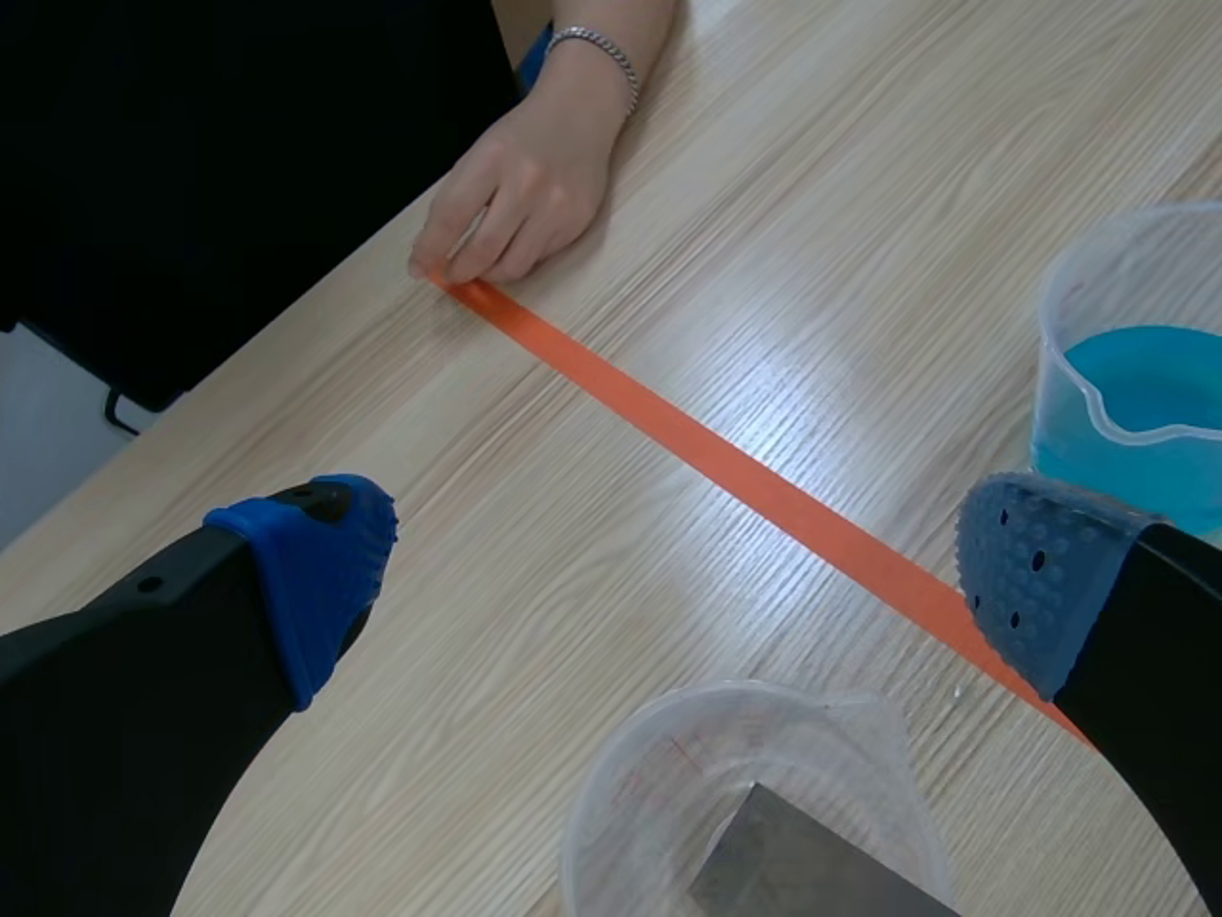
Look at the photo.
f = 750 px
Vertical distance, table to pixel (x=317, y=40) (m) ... 0.098
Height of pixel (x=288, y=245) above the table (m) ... 0.017
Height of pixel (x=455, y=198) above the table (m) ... 0.066
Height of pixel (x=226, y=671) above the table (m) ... 0.226
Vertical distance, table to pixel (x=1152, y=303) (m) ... 0.043
